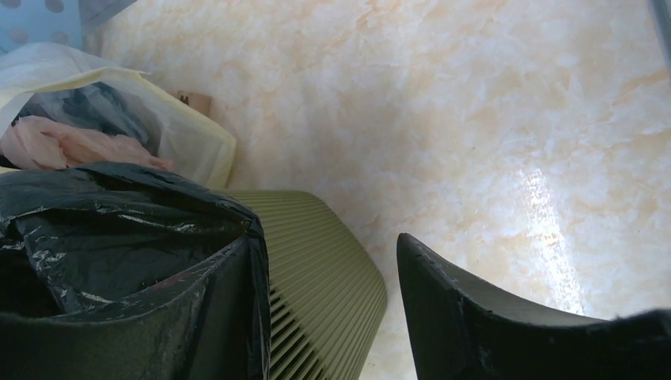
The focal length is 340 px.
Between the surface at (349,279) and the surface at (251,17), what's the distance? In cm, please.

Around 34.8 cm.

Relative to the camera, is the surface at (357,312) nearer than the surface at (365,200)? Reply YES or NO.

YES.

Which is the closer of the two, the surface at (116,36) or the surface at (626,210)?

The surface at (626,210).

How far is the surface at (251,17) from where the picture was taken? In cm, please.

Around 43.5 cm.

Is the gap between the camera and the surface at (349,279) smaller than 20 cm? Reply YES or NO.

NO.

